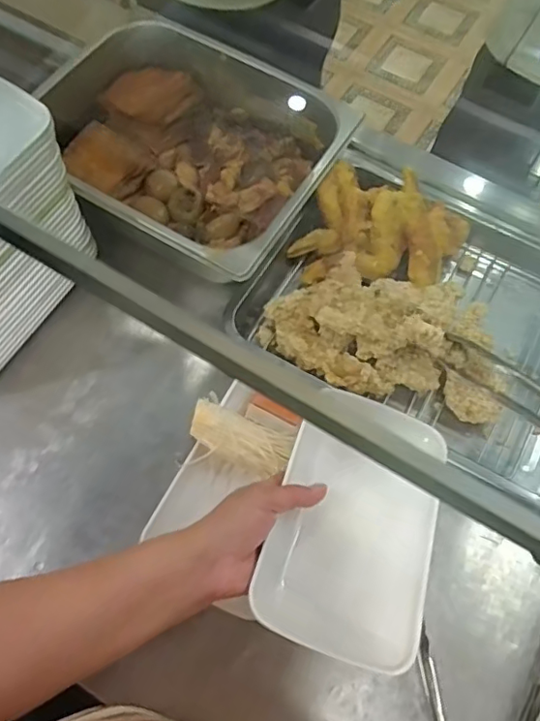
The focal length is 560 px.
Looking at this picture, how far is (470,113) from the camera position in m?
1.05

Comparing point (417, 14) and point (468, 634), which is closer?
point (468, 634)

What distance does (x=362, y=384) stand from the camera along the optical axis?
54.1cm

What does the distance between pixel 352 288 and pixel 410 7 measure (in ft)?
6.06

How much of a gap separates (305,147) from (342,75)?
1288mm

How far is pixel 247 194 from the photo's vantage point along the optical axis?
61.3 cm

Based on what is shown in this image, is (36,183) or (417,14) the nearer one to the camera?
(36,183)

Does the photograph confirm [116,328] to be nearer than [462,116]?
Yes

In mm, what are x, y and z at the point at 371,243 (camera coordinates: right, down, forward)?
(110, -127, 609)

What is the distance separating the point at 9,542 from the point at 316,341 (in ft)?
1.13

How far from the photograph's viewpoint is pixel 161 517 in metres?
0.51

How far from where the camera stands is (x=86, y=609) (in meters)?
0.36

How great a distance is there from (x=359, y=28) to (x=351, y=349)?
175.6 centimetres

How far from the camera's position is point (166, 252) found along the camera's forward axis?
590 millimetres

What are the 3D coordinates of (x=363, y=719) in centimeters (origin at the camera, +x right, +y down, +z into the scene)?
(7.7, 29.6, 46.1)

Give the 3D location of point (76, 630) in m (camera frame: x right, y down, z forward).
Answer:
(-0.122, 0.170, 0.352)

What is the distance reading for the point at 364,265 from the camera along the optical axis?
24.25 inches

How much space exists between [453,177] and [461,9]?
1.48 m

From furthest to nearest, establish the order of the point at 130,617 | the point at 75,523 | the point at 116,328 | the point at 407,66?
the point at 407,66, the point at 116,328, the point at 75,523, the point at 130,617

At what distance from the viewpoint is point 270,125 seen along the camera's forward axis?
2.204 ft

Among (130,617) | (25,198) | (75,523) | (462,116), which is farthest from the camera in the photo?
(462,116)

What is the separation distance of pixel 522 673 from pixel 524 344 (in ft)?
1.08

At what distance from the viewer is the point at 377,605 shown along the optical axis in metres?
0.43
